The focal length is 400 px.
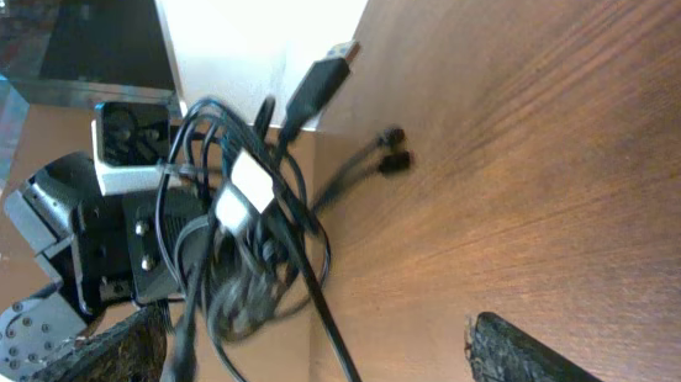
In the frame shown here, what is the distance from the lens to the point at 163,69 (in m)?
1.046

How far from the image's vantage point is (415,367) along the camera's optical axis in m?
0.413

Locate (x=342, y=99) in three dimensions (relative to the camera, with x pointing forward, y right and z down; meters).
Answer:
(0.829, 0.003, -0.191)

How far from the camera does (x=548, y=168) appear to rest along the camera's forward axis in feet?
0.829

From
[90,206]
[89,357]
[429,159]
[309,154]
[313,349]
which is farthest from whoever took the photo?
[309,154]

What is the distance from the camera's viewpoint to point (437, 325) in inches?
14.72

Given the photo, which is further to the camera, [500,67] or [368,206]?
[368,206]

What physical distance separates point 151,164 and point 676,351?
11.47 inches

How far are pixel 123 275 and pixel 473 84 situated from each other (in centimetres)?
30.2

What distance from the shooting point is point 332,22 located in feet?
2.513

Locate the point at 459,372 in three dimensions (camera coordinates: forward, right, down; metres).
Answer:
(0.332, 0.097, 0.148)

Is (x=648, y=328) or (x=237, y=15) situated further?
(x=237, y=15)

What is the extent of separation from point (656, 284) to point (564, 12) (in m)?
0.163

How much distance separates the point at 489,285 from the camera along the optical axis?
30.3 centimetres

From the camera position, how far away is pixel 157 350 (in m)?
0.090

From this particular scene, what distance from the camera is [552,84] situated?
25.4 cm

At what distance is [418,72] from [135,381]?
433 mm

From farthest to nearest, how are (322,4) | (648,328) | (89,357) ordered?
(322,4) → (648,328) → (89,357)

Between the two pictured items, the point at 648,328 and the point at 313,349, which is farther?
the point at 313,349

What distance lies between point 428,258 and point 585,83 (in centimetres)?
21.9

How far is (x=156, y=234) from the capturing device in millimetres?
232

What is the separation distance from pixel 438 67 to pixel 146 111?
281 millimetres

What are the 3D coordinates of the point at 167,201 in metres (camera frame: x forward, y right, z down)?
(0.227, -0.100, 0.006)
